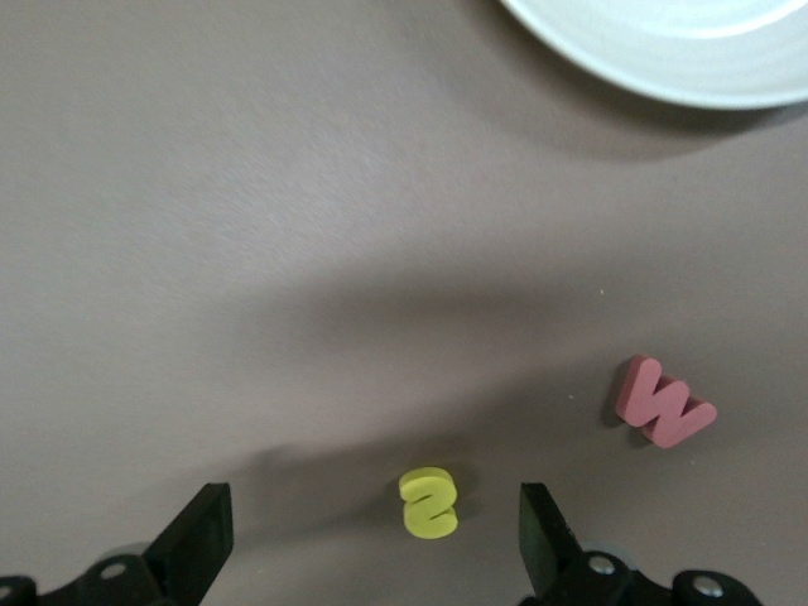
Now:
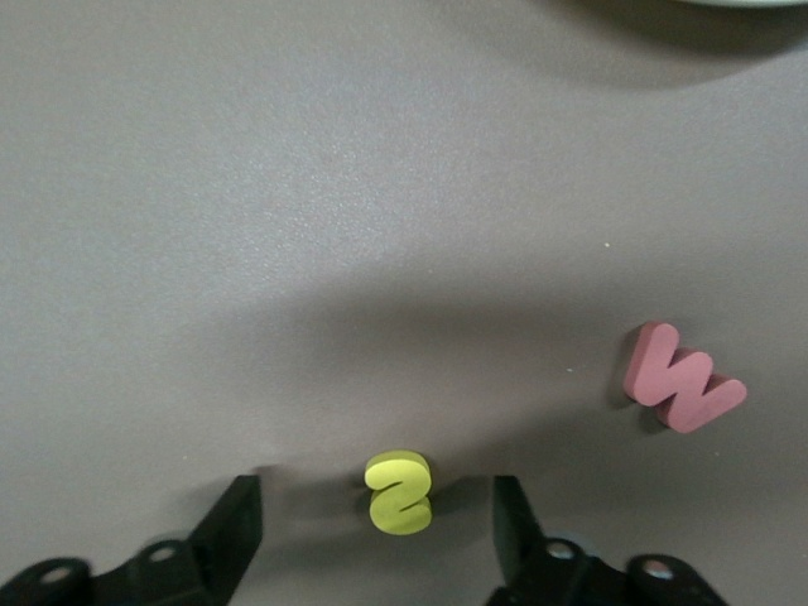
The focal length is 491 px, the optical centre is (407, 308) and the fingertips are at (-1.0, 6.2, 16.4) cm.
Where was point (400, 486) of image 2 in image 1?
[430, 499]
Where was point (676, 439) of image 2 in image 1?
[659, 453]
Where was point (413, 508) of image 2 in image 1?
[441, 516]
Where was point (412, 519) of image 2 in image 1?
[440, 526]
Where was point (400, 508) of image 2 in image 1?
[430, 516]
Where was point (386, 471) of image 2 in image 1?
[419, 487]
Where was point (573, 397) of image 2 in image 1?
[574, 418]
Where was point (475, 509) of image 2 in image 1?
[494, 513]
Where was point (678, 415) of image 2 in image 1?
[661, 434]
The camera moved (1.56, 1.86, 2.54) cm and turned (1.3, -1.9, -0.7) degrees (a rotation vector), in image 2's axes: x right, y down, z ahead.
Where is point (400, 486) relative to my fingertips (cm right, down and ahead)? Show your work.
In image 1: (430, 499)
Lens distortion: small
With the camera's turn undone = (430, 499) rotated by (-1.3, 1.9, 0.7) degrees = (444, 513)
Disparity in x = 444 - 400 = 44 px
Pixels from centre = 444 - 407 = 37 px
Depth = (focal length · move right - pixels from centre · move ahead) / disparity = (491 · 1.56 - 37 · 2.54) / 44 = (765.96 - 93.98) / 44 = 671.98 / 44 = 15.3 cm
Right of the camera = (x - centre x) · depth / focal length = (400 - 407) · 15.3 / 491 = -0.2 cm
Down from the camera = (y - centre y) · depth / focal length = (486 - 308) · 15.3 / 491 = 5.5 cm
From the fingertips = (right, down, depth) - fingertips = (-0.2, 5.5, 15.3) - (-1.0, 6.2, 16.4) = (0.8, -0.7, -1.1) cm
Would the fingertips close on that exact spot? yes
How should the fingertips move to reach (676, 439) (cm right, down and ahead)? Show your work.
In image 1: (659, 453)
Lens distortion: small
With the camera's turn undone = (659, 453) rotated by (-1.3, 1.9, 0.7) degrees = (680, 471)
Disparity in y = 471 - 439 = 32 px
Pixels from centre = 471 - 308 = 163 px
Depth = (focal length · move down - pixels from centre · move ahead) / disparity = (491 · 1.86 - 163 · 2.54) / 32 = (913.26 - 414.02) / 32 = 499.24 / 32 = 15.6 cm
Right of the camera = (x - centre x) · depth / focal length = (676 - 407) · 15.6 / 491 = 8.5 cm
Down from the camera = (y - centre y) · depth / focal length = (439 - 308) · 15.6 / 491 = 4.2 cm
From the fingertips = (right, down, depth) - fingertips = (8.5, 4.2, 15.6) - (-1.0, 6.2, 16.4) = (9.5, -2.0, -0.8) cm
Would the fingertips close on that exact spot? no
